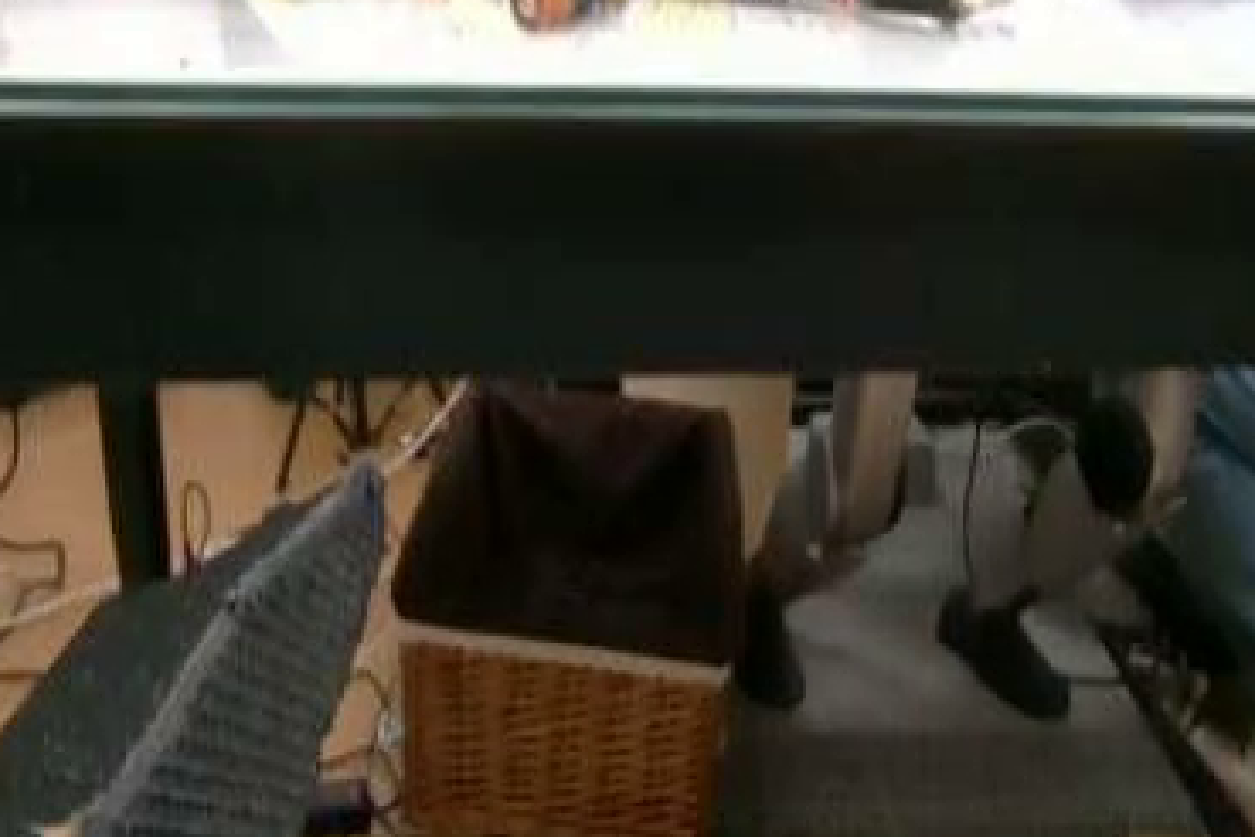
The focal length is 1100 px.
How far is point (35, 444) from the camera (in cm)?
212.8
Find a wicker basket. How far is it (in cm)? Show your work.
Location: (542, 750)
Edge pixels: (405, 729), (715, 774)
Apparent size = sqrt((715 - 405)**2 + (774 - 729)**2) = 313 px
Actual size ~ 29.6 cm
Depth = focal length * actual size / apparent size = 1100 * 29.6 / 313 = 104.0 cm
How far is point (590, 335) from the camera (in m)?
0.23
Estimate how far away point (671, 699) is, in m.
1.04
